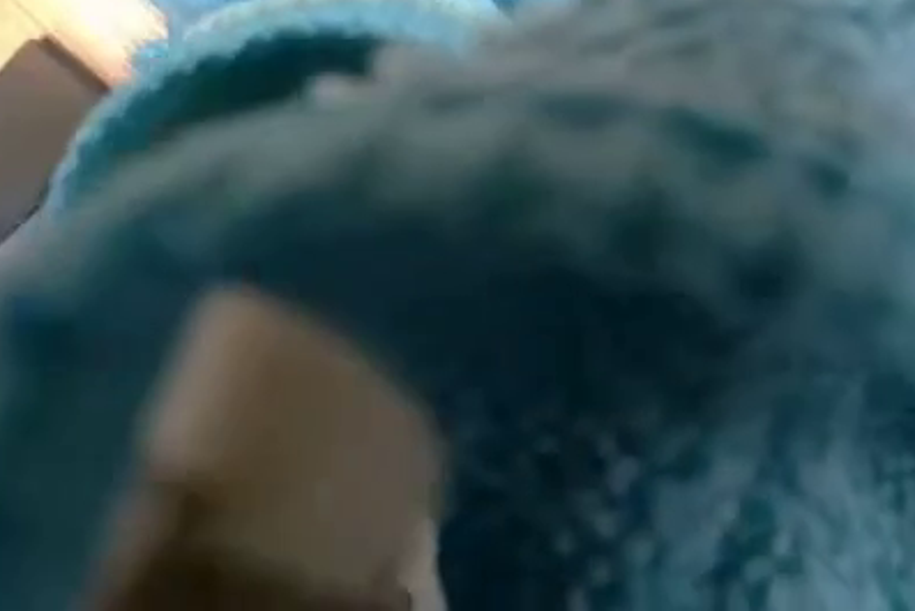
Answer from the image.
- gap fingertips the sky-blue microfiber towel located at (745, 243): 0.06 meters
